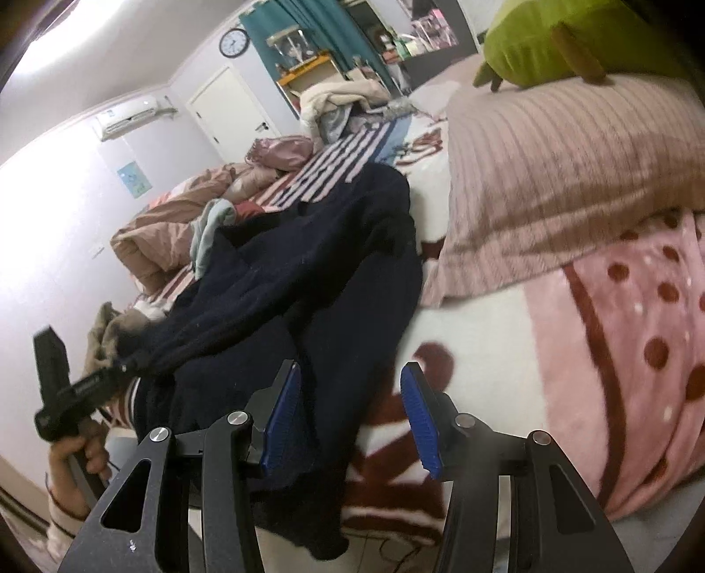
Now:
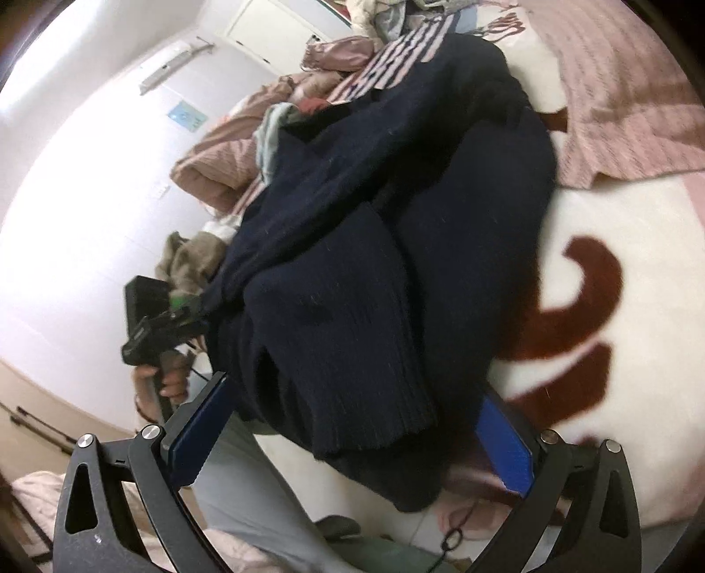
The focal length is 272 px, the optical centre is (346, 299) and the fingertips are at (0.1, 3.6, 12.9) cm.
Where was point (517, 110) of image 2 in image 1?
[402, 246]
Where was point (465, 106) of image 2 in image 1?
[365, 238]
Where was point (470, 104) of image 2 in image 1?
[368, 237]
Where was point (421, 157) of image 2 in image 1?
[325, 280]
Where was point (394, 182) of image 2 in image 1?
[302, 300]
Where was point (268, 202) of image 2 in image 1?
[199, 296]
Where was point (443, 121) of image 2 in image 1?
[346, 252]
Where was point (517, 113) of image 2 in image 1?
[401, 248]
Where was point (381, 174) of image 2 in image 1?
[293, 293]
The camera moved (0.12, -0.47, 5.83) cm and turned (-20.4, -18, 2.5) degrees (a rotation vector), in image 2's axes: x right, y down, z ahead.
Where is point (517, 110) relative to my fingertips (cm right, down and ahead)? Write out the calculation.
Same point in image 1: (402, 246)
Lens distortion: too large to triangulate
Estimated depth ≈ 11.9 cm
Right of the camera ≈ 11.4 cm
Down from the camera ≈ -12.5 cm
Offset = (right, down, depth) − fingertips = (11.4, -12.5, 11.9) − (0.1, 3.6, 12.9) = (11.3, -16.1, -1.0) cm
Would the fingertips close on that exact spot? no
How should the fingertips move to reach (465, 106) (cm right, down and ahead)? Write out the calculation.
Same point in image 1: (365, 238)
Lens distortion: too large to triangulate
Estimated depth ≈ 14.9 cm
Right of the camera ≈ 8.9 cm
Down from the camera ≈ -14.3 cm
Offset = (right, down, depth) − fingertips = (8.9, -14.3, 14.9) − (0.1, 3.6, 12.9) = (8.8, -17.9, 2.0) cm
Would the fingertips close on that exact spot? no
